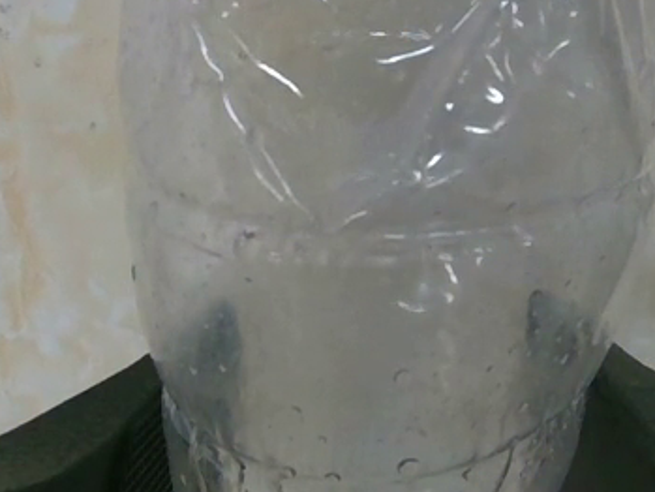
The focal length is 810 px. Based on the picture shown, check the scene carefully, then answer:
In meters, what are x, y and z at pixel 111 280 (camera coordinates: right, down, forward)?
(-0.062, 0.010, 0.241)

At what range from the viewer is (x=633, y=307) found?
178 millimetres

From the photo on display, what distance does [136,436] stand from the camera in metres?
0.087

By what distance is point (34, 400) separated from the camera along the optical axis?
26.3 cm

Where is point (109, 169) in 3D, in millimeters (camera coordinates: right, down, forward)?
(-61, -22, 233)

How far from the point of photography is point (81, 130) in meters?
0.235

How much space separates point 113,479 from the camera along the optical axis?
7.9cm

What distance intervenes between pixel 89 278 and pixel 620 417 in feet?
0.603

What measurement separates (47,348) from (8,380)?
0.021m

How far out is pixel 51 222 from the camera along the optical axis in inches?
9.70

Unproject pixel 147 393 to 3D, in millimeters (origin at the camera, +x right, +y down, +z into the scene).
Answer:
(-22, 18, 102)

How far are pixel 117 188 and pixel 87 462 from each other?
0.164 m

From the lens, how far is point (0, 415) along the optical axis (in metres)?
0.270

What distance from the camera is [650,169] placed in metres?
0.171

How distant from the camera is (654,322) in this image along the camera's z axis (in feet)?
0.580
